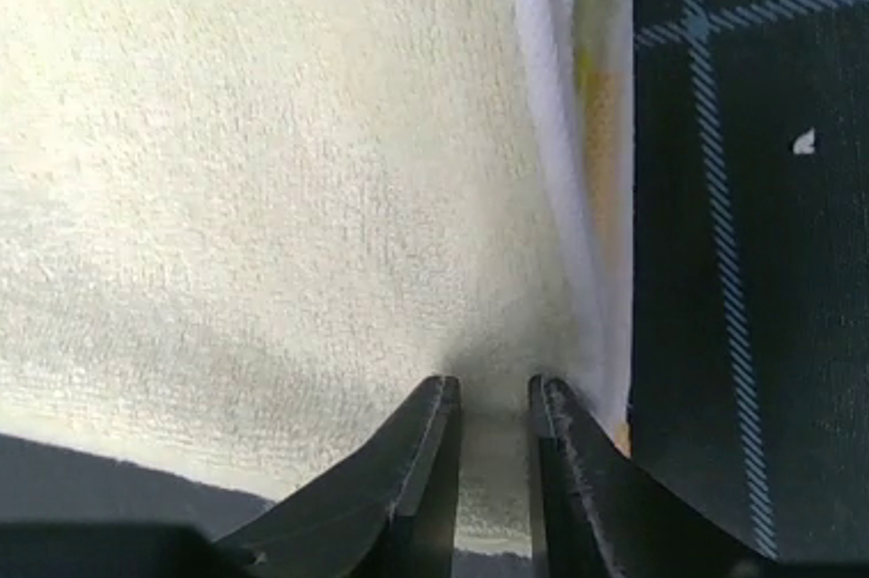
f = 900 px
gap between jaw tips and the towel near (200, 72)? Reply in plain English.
The towel is located 2.9 inches from the end effector's fingertips.
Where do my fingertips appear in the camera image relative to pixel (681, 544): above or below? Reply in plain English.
In the camera image, the fingertips are above pixel (681, 544).
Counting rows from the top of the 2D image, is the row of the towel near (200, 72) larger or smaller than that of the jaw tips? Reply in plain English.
The row number is smaller for the towel near (200, 72).
